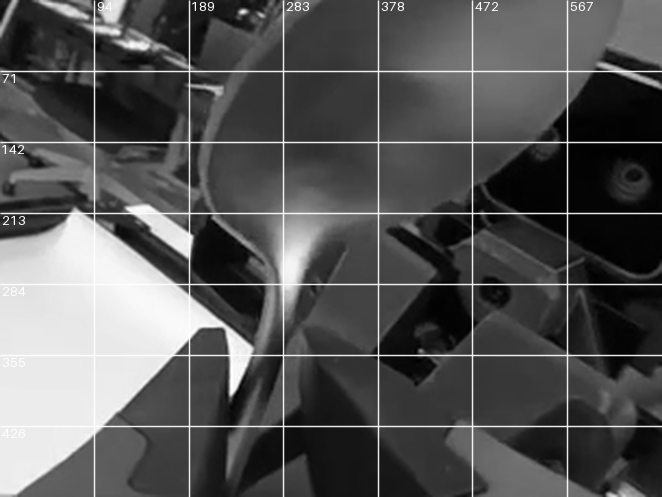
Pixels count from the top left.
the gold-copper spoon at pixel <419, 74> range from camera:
4 inches.
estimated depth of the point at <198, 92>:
82 inches.
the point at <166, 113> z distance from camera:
108 inches.
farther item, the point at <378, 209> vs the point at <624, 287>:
The point at <624, 287>.
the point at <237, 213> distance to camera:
4 inches.
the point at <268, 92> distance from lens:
4 inches.
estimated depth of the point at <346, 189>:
5 inches.
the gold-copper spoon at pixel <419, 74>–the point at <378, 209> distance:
1 inch.
